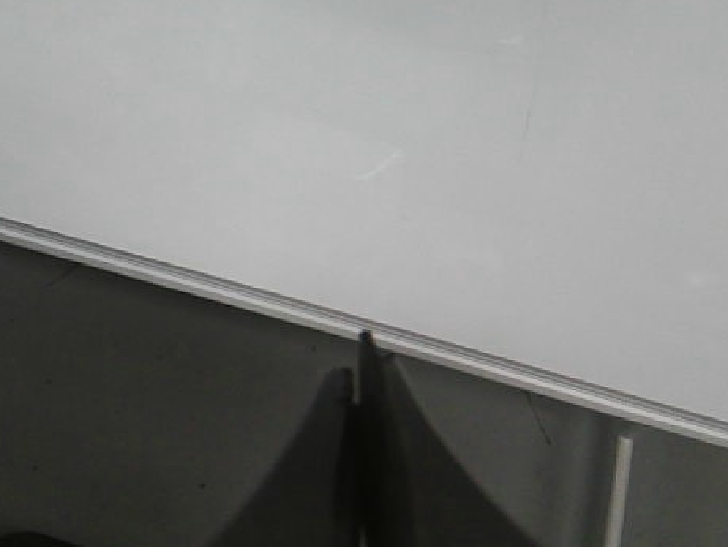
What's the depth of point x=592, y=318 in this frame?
about 42.0cm

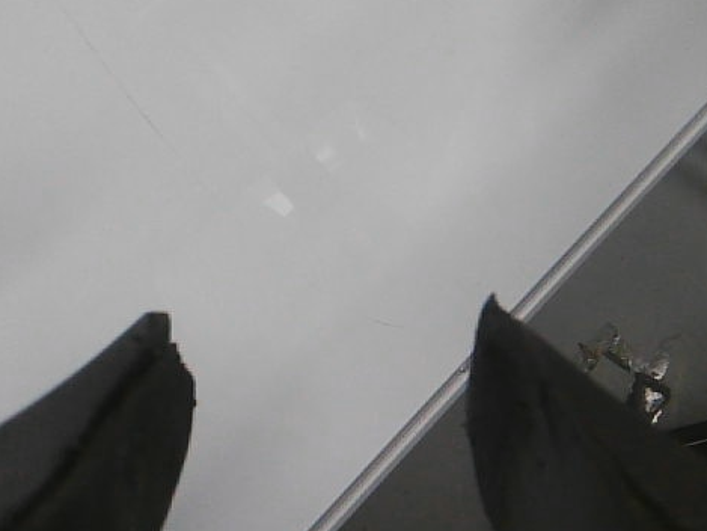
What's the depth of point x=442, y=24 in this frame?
about 31.2cm

